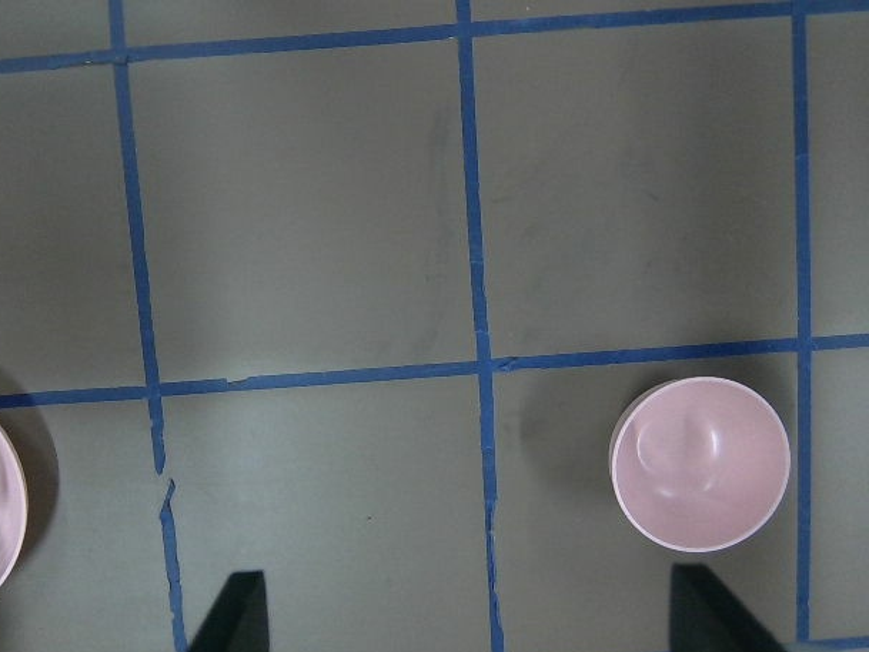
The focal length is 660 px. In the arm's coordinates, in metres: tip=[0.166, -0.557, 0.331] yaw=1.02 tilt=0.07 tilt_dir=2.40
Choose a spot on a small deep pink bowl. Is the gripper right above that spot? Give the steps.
Small deep pink bowl: pixel (698, 462)
Where the gripper would land: (430, 405)
Gap right in the image ≈ 0.197 m
Gap up in the image ≈ -0.048 m
Image right, in the arm's axes = (cos(yaw), sin(yaw)) = (cos(1.02), sin(1.02)) = (0.523, 0.852)
Image up, in the arm's axes = (-sin(yaw), cos(yaw)) = (-0.852, 0.523)
Move = gap right · image right + gap up · image up = 0.197 · (0.523, 0.852) + (-0.048) · (-0.852, 0.523) = (0.144, 0.143) m
Goal = tip + move = (0.166, -0.557) + (0.144, 0.143) = (0.310, -0.414) m
Distance to move = √(0.144² + 0.143²) = 0.203 m
Lined up (within 0.02 m)? 0.203 ≥ 0.02, so no
